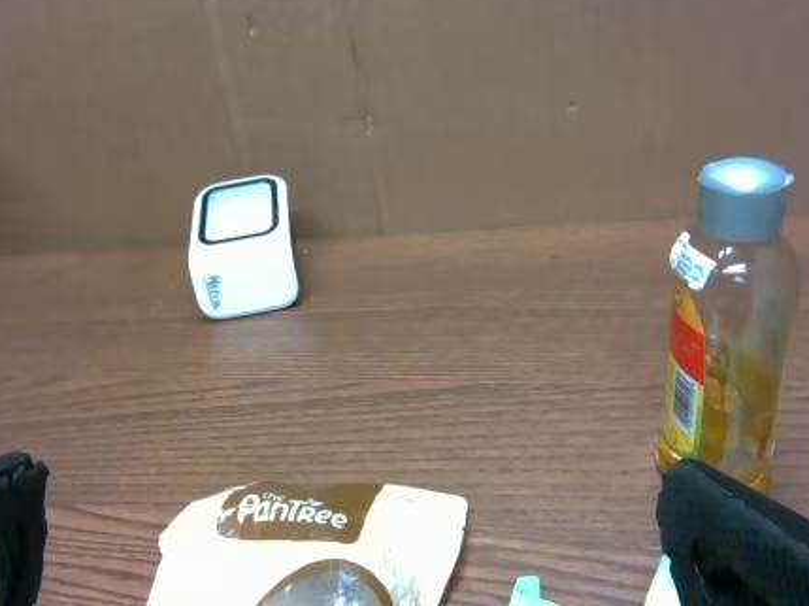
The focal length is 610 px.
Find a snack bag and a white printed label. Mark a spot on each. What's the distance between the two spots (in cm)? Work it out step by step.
Snack bag: pixel (270, 546), depth ≈ 27.0 cm
White printed label: pixel (694, 265), depth ≈ 25.0 cm
Offset across the image ≈ 21.7 cm
Depth offset = 27.0 − 25.0 = 2.0 cm
Total distance = √(offset across the image² + depth offset²) = √(21.7² + 2.0²) = 21.8 cm
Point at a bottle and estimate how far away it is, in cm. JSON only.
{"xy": [732, 253], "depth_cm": 24.1}
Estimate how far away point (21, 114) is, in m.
0.702
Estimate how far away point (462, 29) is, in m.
0.549
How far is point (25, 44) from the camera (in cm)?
65.9
